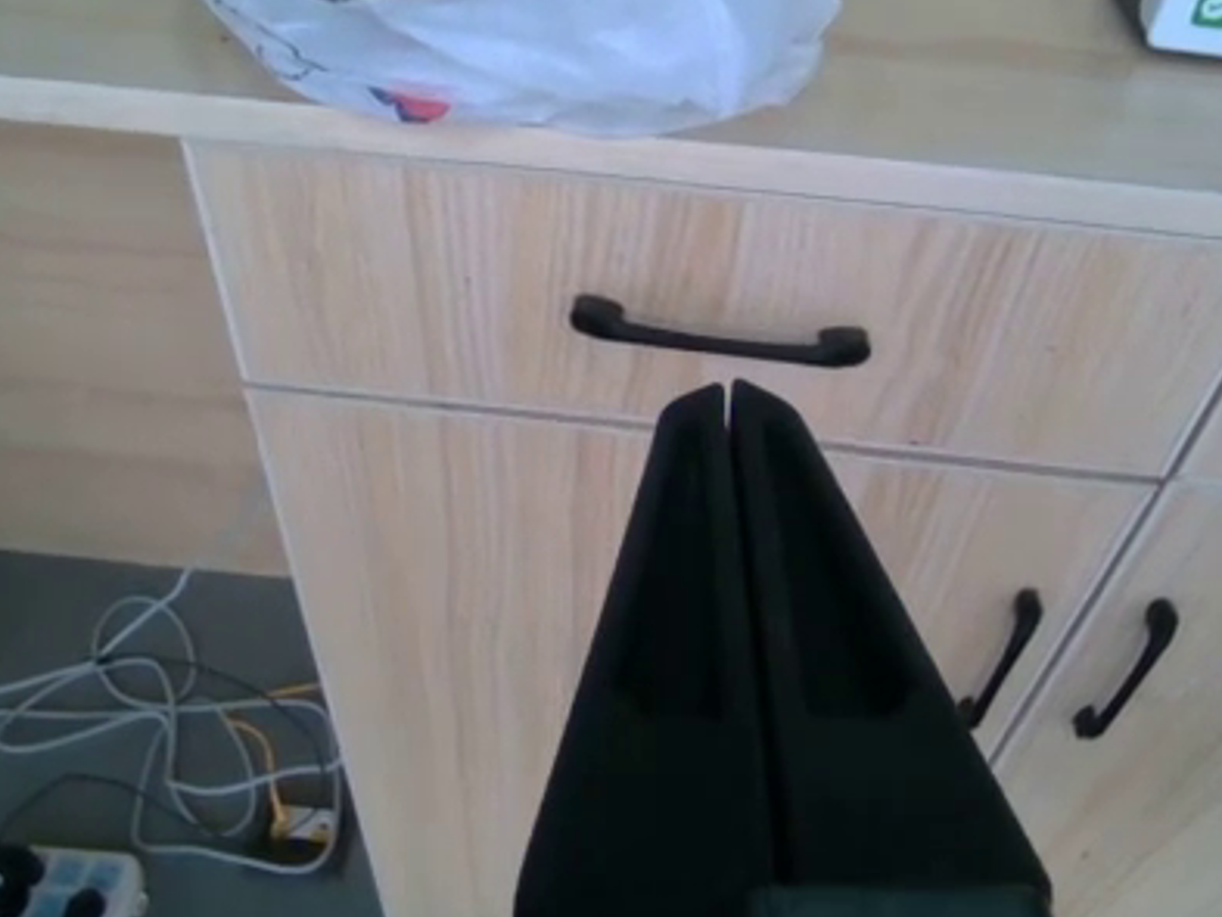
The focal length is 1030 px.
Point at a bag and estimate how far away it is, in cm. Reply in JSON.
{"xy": [651, 20], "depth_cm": 32.1}
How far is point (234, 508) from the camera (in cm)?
125.3
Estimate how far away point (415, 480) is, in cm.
52.6
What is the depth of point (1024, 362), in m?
0.452
